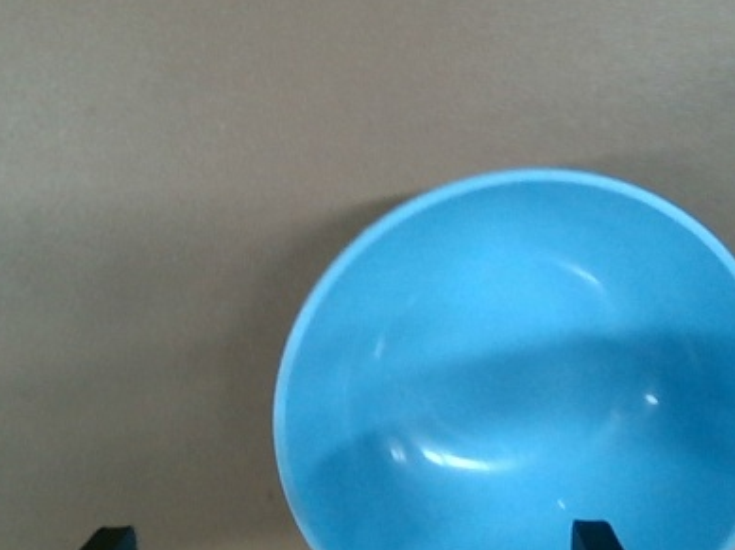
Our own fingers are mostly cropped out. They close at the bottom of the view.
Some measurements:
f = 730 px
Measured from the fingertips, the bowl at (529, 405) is 8.7 centimeters away.
